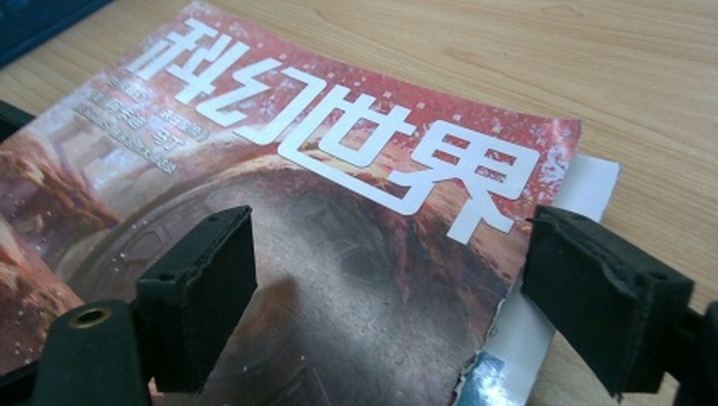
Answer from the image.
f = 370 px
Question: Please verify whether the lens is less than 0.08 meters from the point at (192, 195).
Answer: Nope

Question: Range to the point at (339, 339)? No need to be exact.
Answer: 0.12 meters

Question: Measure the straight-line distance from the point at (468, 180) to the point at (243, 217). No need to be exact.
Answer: 0.08 meters

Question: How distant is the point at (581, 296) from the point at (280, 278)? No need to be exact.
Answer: 0.09 meters

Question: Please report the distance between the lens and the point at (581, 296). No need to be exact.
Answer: 0.08 meters

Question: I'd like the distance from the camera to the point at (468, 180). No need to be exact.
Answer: 0.14 meters

